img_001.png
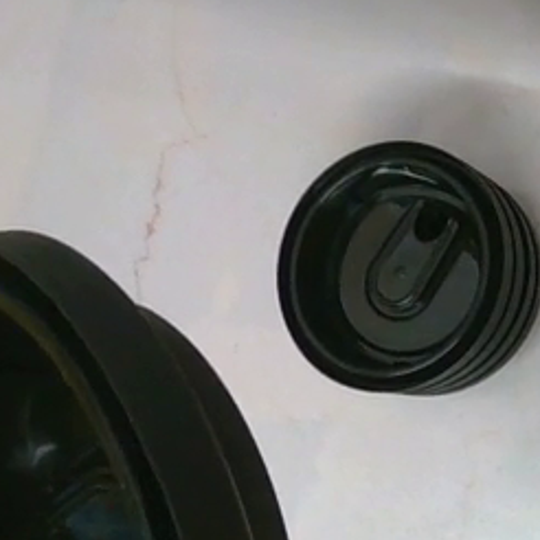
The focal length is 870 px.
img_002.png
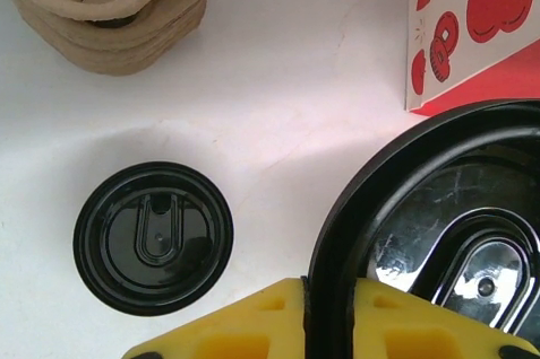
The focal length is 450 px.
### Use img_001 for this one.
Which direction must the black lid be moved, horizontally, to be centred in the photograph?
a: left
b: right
a

